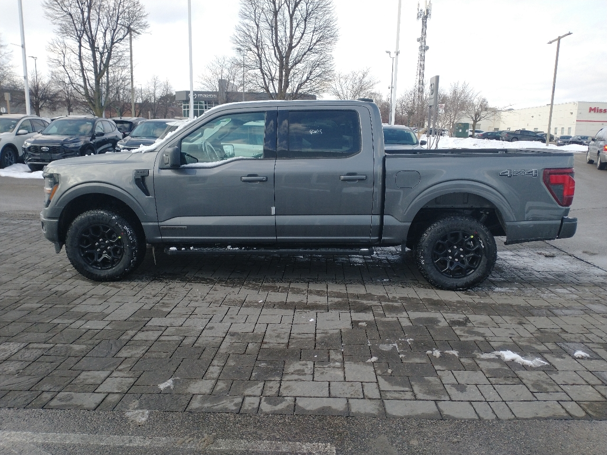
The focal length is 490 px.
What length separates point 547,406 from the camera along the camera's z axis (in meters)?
3.22

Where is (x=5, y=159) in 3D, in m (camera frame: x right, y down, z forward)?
(-10.01, -2.27, 16.48)

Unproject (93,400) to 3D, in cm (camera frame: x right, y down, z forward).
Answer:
(-141, 116, 329)

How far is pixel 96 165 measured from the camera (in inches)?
219

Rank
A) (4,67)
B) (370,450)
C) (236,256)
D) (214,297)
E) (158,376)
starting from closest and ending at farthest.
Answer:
(370,450) < (158,376) < (214,297) < (236,256) < (4,67)

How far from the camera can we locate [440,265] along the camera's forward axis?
18.2 feet

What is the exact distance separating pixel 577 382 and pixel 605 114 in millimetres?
86198

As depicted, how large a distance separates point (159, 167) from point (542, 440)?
173 inches

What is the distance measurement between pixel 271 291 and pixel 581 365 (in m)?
3.05

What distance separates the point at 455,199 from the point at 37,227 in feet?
23.8

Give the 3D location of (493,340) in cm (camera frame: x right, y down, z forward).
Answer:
(165, 98, 425)

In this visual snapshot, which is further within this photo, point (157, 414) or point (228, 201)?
point (228, 201)

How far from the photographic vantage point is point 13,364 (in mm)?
3775

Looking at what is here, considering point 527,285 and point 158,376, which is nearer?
point 158,376

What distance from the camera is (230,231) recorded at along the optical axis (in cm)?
552

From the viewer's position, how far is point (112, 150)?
17562 mm

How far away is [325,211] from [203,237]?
1419mm

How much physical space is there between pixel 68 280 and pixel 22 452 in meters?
3.32

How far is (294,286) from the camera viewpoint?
569 cm

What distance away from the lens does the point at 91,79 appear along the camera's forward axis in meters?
34.6

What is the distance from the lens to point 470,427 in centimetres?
301

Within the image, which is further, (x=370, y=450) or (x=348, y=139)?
(x=348, y=139)

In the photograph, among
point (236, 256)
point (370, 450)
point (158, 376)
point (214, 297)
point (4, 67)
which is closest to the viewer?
point (370, 450)
